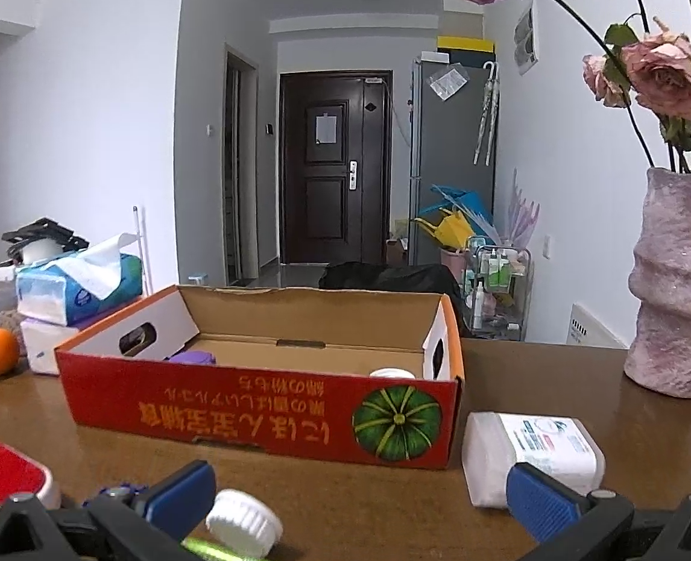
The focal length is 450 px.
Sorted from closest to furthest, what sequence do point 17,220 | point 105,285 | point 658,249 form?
point 658,249 < point 105,285 < point 17,220

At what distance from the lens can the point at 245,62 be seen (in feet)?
11.795

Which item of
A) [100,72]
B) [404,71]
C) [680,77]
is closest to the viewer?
[680,77]

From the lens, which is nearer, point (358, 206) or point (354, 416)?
point (354, 416)

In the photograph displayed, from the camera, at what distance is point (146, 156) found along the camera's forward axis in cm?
257.3

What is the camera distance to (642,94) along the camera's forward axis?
10.69 inches

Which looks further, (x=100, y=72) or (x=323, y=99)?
(x=323, y=99)

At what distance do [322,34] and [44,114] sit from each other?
2.847 metres

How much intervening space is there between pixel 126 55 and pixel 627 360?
10.174ft

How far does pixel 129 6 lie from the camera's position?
7.731 feet

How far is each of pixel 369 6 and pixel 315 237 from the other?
8.219ft

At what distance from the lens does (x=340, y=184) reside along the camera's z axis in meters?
4.640

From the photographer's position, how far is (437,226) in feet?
8.758

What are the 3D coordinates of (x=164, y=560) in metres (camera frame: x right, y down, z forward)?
(-0.030, 0.043, 0.057)

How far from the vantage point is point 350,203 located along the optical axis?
466.8cm

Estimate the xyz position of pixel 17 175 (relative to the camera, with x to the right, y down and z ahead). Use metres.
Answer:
(-2.460, -0.920, 2.680)

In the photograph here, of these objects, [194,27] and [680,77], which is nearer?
[680,77]

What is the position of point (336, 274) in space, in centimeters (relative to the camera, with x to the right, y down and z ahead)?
(-2.9, -2.1, 151.9)

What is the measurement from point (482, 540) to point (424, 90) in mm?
2939

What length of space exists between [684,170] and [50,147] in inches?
135.23

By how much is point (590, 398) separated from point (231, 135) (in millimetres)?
3755

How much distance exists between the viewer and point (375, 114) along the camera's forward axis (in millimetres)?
4448

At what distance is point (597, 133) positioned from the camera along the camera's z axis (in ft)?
3.900
